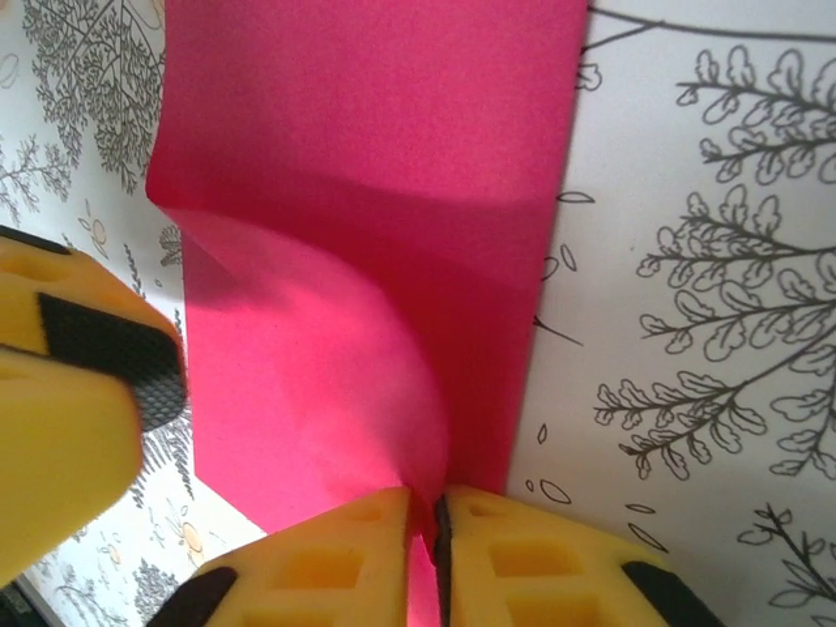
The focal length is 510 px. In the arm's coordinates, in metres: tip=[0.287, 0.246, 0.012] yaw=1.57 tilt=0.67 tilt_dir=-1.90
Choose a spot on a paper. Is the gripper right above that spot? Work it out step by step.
Paper: pixel (379, 157)
Going straight down, the gripper lands at: (428, 507)
Gap right in the image ≈ -0.009 m
Gap up in the image ≈ 0.062 m
Image right, in the arm's axes = (cos(yaw), sin(yaw)) = (cos(1.57), sin(1.57)) = (0.001, 1.000)
Image up, in the arm's axes = (-sin(yaw), cos(yaw)) = (-1.000, 0.001)
Move = gap right * image right + gap up * image up = -0.009 * (0.001, 1.000) + 0.062 * (-1.000, 0.001) = (-0.062, -0.009) m
New position = tip + move = (0.287, 0.246) + (-0.062, -0.009) = (0.225, 0.237) m
Length of the move = sqrt((-0.062)^2 + (-0.009)^2) = 0.063 m
Lined up (within 0.02 m)? 0.063 >= 0.02, so no
